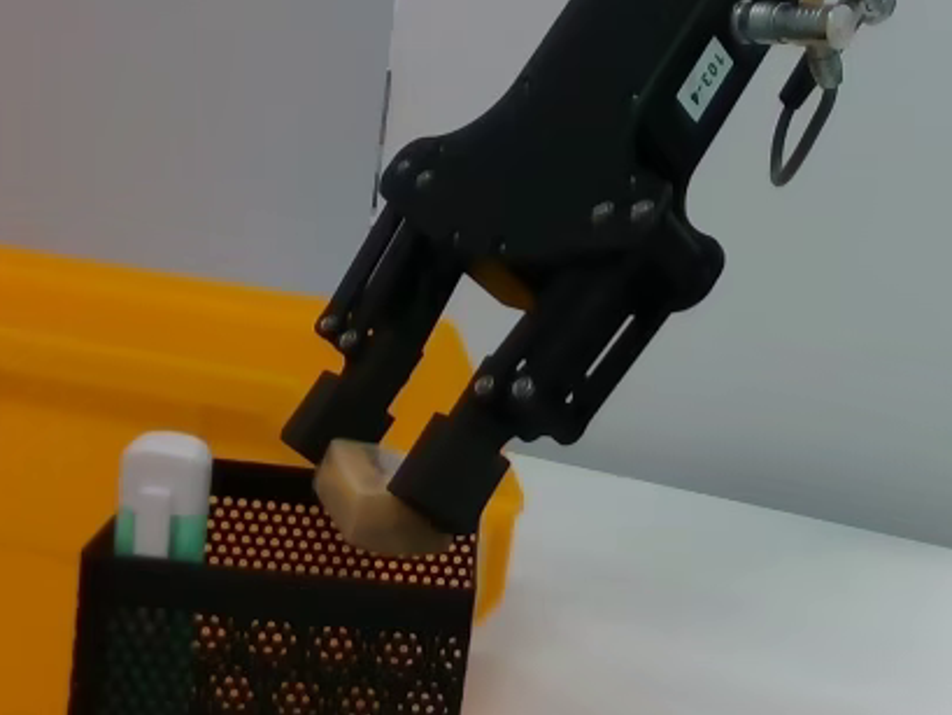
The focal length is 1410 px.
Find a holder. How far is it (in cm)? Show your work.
Location: (273, 685)
Edge pixels: (72, 648), (464, 682)
Apparent size = √((464 − 72)² + (682 − 648)²) = 393 px
True size ≈ 6.9 cm
Distance from the camera = focal length × true size ÷ apparent size = 1410 × 6.9 ÷ 393 = 24.8 cm
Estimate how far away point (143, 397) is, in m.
0.383
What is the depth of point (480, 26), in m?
0.853
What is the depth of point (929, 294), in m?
0.830
